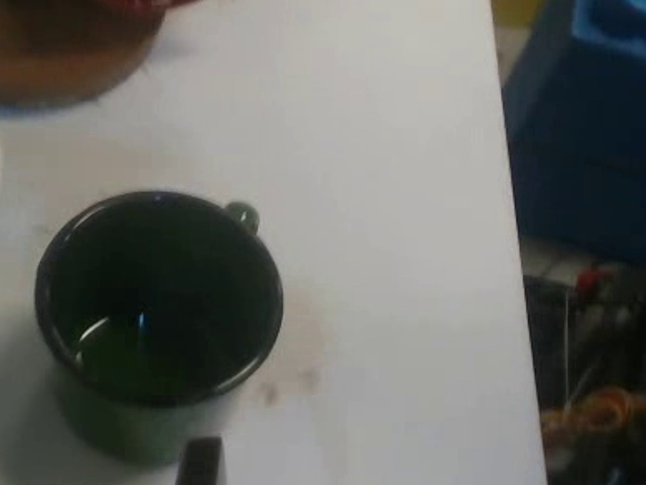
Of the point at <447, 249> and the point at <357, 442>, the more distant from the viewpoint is the point at <447, 249>.
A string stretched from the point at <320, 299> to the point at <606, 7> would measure 610 millimeters.
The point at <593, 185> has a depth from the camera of 1108 millimeters.
